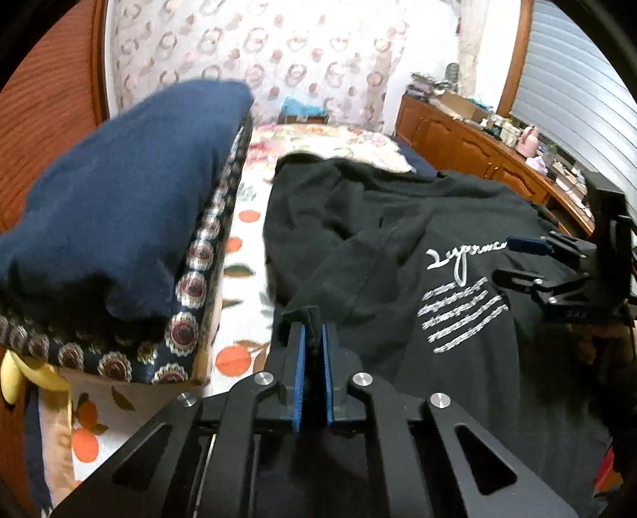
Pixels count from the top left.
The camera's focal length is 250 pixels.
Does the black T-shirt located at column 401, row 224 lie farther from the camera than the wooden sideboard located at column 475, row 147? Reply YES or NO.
NO
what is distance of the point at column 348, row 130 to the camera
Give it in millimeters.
1230 millimeters
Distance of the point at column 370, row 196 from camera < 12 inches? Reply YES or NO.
YES
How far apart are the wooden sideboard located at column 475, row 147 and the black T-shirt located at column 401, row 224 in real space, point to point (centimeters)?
152.2 centimeters
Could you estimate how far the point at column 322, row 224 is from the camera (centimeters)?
19.7 centimeters
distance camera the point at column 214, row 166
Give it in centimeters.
10.4 centimeters
